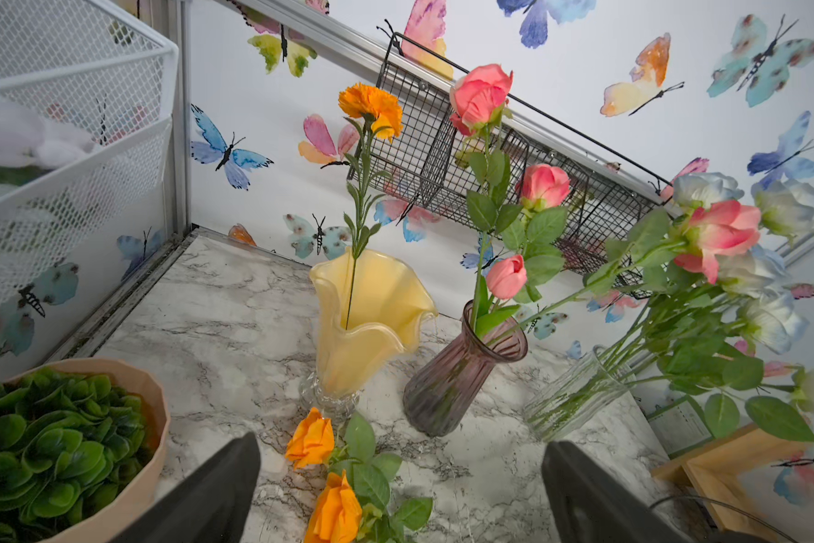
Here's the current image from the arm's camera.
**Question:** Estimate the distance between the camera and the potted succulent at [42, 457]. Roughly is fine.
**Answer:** approx. 225 mm

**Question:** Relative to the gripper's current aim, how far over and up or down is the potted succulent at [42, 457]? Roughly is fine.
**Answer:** left: 263 mm, down: 122 mm

